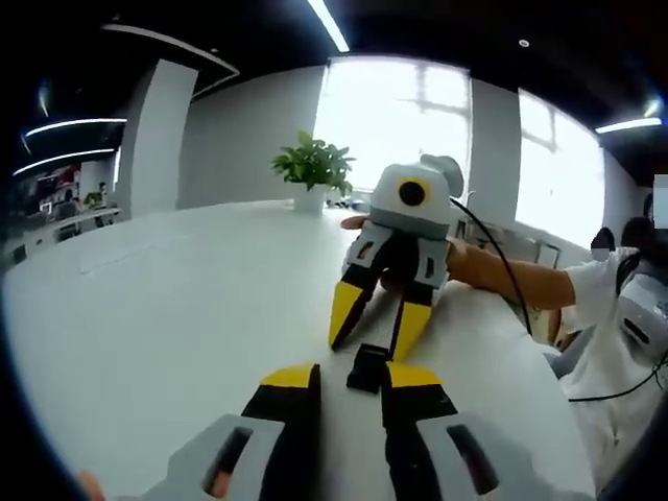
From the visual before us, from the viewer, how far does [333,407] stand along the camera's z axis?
100 mm

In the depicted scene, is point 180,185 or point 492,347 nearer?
point 492,347

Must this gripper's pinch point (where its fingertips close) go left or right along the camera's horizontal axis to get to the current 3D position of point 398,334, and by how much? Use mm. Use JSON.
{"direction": "right", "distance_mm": 40}

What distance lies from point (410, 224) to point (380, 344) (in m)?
0.102

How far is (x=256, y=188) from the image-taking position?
2508mm

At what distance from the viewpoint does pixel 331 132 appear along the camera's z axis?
2246mm

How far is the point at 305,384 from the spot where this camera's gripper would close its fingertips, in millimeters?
43

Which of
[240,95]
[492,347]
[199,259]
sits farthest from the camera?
[240,95]

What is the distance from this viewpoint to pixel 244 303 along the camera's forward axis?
0.617 feet

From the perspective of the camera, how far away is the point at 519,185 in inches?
67.98

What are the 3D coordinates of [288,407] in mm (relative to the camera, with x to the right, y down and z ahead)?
(-20, 53, 66)

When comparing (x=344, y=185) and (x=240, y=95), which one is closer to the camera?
(x=344, y=185)

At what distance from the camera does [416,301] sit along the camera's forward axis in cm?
15.2

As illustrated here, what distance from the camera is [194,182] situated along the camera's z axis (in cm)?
257.3

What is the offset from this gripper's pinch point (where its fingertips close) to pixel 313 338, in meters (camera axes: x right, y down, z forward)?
(-0.019, 0.006, 0.032)

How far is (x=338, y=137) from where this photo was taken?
2248mm

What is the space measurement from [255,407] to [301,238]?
40.4 cm

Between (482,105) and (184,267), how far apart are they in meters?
2.800

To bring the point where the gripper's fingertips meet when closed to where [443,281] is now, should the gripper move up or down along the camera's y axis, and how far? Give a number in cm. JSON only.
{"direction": "up", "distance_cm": 3.5}

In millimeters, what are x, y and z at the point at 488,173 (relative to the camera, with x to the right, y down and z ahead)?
(1544, -938, 1820)

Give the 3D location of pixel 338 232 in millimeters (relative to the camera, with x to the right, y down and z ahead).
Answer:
(-11, -78, 563)

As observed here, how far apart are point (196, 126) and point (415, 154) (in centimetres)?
315.2

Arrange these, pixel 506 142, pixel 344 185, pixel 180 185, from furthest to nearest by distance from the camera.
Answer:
pixel 180 185
pixel 506 142
pixel 344 185

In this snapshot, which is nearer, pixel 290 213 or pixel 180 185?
pixel 290 213

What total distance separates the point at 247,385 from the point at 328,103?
2.823 m

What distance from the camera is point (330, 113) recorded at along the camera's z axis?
2169mm

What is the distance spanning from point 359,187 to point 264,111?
1.620 meters
